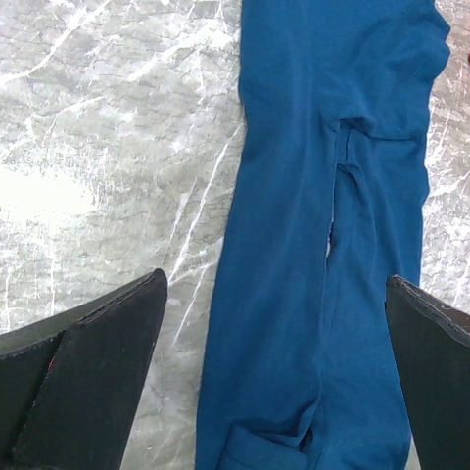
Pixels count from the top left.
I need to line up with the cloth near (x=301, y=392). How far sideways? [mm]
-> right 15 millimetres
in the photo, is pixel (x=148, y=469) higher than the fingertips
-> no
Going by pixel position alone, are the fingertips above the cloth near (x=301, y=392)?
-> yes
